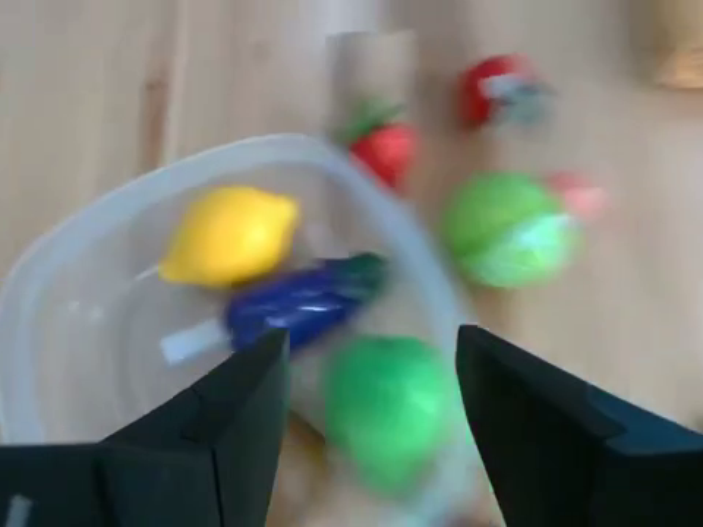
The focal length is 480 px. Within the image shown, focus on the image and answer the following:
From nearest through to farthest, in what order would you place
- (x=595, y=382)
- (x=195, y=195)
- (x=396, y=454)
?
(x=396, y=454) → (x=595, y=382) → (x=195, y=195)

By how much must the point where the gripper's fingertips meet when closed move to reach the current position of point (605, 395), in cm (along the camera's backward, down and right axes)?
(3.7, 0.1, 3.2)

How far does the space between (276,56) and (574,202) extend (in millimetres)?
167

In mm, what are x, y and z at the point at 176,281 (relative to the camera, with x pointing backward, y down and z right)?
(-201, 8, -75)

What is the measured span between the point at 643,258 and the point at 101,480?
0.243 metres

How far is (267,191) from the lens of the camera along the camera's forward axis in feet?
0.767

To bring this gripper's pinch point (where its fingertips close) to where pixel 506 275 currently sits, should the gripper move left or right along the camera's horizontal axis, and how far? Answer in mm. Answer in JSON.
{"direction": "right", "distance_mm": 55}

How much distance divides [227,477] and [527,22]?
0.890ft

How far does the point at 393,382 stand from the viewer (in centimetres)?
16.5

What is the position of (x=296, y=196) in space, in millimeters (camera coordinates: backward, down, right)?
(-233, -33, -27)

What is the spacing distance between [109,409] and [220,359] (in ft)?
0.180

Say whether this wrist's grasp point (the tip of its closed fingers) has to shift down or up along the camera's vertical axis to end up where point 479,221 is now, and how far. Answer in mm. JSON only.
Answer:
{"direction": "up", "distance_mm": 36}

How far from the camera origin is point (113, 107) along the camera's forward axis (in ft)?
0.813

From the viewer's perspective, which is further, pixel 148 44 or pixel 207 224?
pixel 148 44

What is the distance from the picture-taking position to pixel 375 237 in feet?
0.745

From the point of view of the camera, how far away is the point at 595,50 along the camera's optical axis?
25.0 cm

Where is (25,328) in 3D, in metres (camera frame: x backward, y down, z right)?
(-0.220, 0.031, -0.156)

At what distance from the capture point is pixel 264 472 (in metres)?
0.082

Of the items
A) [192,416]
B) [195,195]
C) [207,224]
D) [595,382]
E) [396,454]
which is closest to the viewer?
[192,416]

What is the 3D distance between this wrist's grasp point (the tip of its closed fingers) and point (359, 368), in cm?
6.5

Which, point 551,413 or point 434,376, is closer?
point 551,413

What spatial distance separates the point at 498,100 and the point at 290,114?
10.2 centimetres

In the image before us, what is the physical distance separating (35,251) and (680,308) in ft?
1.002

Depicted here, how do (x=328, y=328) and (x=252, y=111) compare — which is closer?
(x=328, y=328)

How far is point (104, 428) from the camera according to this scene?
0.683 feet

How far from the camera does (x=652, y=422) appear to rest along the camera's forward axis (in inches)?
2.52

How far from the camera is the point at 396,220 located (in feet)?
0.752
